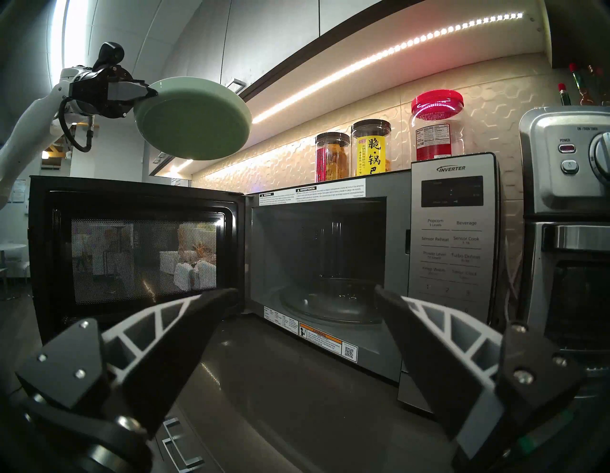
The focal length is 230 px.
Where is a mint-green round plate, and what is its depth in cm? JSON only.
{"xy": [195, 119], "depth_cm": 31.6}
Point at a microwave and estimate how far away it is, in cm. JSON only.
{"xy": [306, 253], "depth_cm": 71.3}
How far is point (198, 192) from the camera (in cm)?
47.9
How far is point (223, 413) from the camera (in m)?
0.25
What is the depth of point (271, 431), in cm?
23.0
